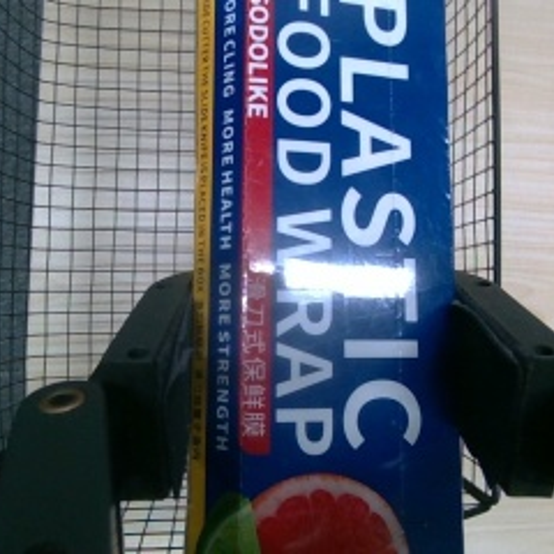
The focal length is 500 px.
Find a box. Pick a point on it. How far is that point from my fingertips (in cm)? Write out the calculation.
Where the fingertips would meet: at (313, 310), depth ≈ 11.4 cm
Box: at (326, 446), depth ≈ 7.5 cm
Ahead = object depth − fingertip depth = 7.5 − 11.4 = -3.9 cm
Right of the fingertips ≈ -0.1 cm
Down from the fingertips ≈ 1.8 cm
Distance = √(ahead² + right² + down²) = √((-3.9)² + (-0.1)² + 1.8²) = 4.3 cm
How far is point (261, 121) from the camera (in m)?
0.080
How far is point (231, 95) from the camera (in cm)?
8.1
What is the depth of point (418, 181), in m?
0.084
